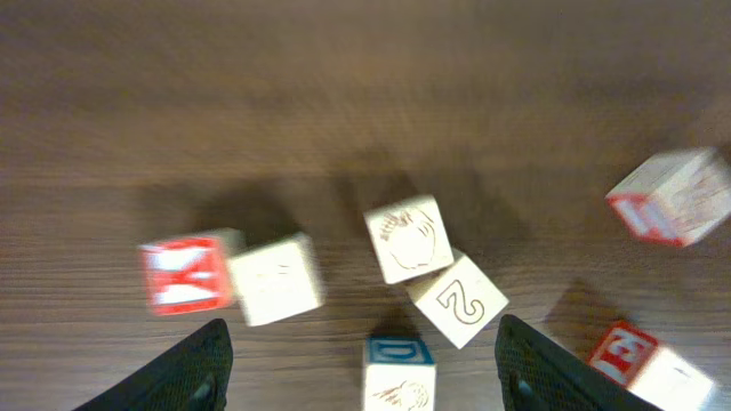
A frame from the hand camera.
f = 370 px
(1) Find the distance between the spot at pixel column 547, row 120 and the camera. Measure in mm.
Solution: 199
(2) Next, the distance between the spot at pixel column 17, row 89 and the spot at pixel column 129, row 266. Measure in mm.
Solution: 108
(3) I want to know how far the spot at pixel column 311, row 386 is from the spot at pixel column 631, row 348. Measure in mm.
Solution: 163
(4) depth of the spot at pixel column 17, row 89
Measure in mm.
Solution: 191
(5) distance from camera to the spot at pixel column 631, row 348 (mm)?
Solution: 182
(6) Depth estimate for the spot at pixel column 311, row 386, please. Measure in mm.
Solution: 197
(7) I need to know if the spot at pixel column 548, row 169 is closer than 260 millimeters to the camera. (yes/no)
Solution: yes
